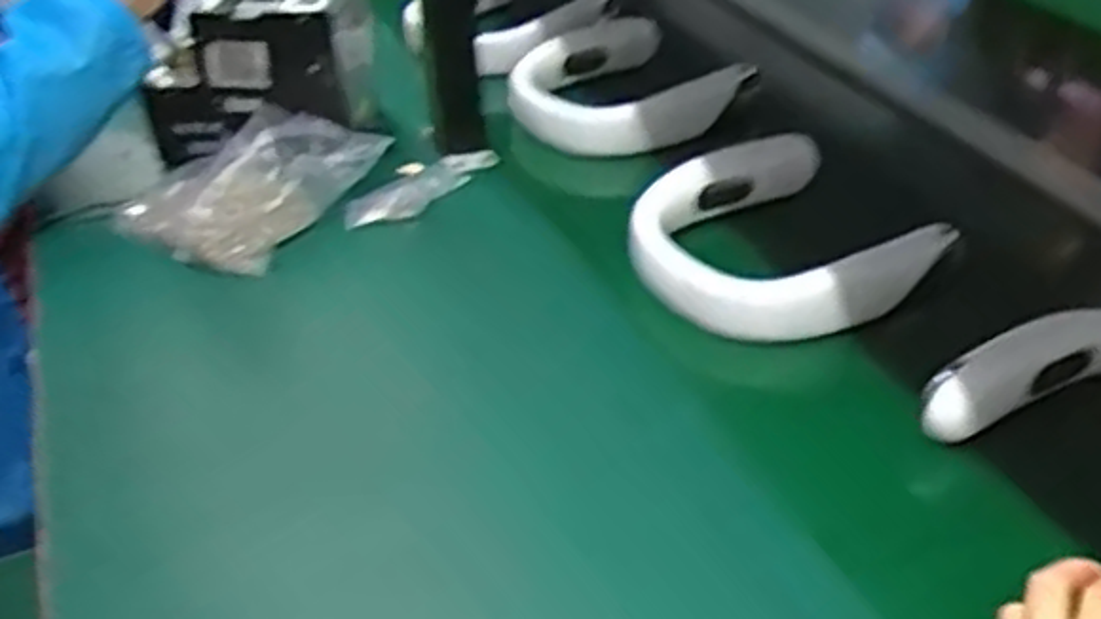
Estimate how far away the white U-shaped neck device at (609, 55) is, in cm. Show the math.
Endpoints: (509, 72), (757, 72)
Physical size ≈ 23.8 cm
Size in pixels = 757 − 509 = 248 px
Focal length ≈ 1070 px
Distance = focal length × physical size / size in pixels = 1070 × 23.8 / 248 = 102.7 cm
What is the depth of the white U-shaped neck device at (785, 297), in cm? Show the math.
Endpoints: (628, 237), (958, 237)
Physical size ≈ 24.7 cm
Size in pixels = 958 − 628 = 330 px
Distance = focal length × physical size / size in pixels = 1070 × 24.7 / 330 = 80.1 cm
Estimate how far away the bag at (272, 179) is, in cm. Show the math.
Endpoints: (115, 224), (394, 138)
Physical size ≈ 23.4 cm
Size in pixels = √((394 − 115)² + (224 − 138)²) = 292 px
Distance = focal length × physical size / size in pixels = 1070 × 23.4 / 292 = 85.7 cm
